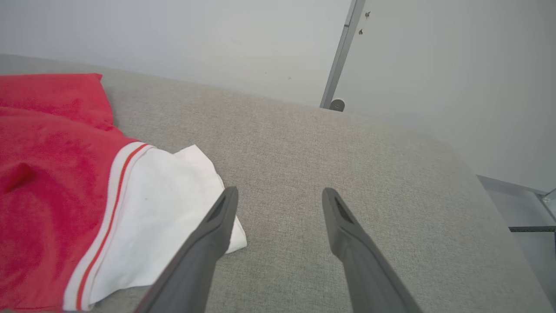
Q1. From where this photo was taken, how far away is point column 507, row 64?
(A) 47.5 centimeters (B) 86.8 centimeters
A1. A

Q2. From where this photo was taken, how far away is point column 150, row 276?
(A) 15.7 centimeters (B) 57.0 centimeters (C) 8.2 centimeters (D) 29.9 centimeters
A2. A

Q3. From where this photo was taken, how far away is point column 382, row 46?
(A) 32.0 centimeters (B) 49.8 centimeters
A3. B

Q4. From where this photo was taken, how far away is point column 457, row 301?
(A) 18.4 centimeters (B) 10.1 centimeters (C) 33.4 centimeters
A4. A

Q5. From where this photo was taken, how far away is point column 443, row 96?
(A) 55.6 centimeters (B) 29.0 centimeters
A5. A

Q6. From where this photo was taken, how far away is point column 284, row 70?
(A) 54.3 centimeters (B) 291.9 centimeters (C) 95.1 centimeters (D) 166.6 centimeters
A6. A

